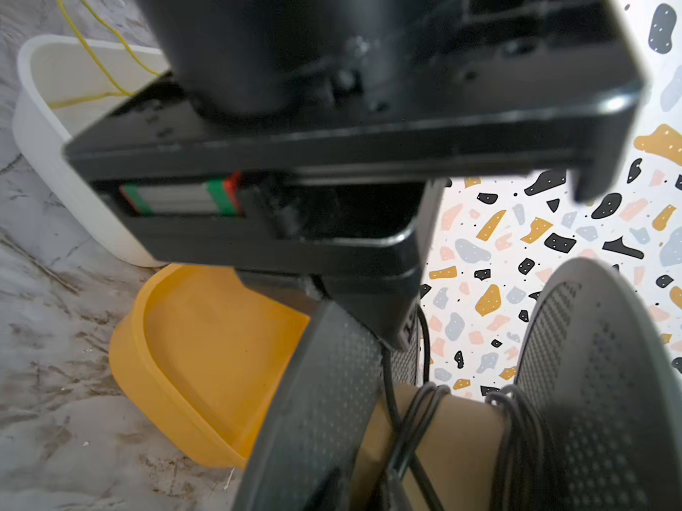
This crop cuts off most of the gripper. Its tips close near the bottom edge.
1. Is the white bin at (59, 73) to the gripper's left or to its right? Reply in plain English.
Left, no doubt.
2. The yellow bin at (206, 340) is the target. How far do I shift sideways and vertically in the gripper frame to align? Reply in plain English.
It's 5.6 inches left and 3.5 inches down.
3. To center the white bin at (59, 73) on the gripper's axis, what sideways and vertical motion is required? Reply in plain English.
Move the gripper 8.8 inches left and 4.5 inches up.
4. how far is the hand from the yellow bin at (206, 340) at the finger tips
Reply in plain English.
Approximately 10.3 inches.
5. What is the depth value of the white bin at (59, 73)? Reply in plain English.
That's 10.0 inches.
